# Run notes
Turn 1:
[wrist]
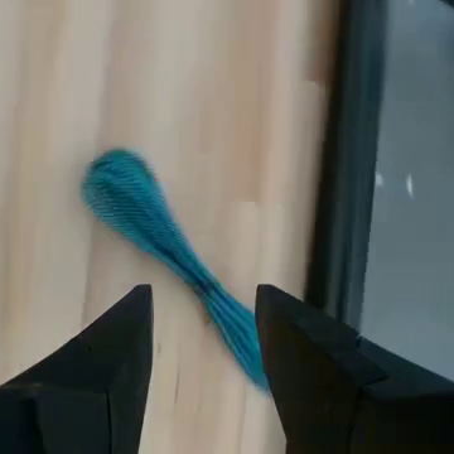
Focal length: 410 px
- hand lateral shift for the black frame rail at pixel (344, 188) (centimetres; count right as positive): +9.5
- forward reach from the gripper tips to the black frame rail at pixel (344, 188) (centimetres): 14.6
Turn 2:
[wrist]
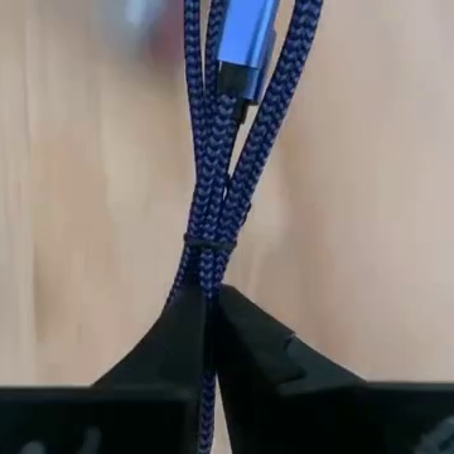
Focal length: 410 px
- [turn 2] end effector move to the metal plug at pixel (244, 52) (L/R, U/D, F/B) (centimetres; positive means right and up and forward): (+0.6, +6.1, +0.4)
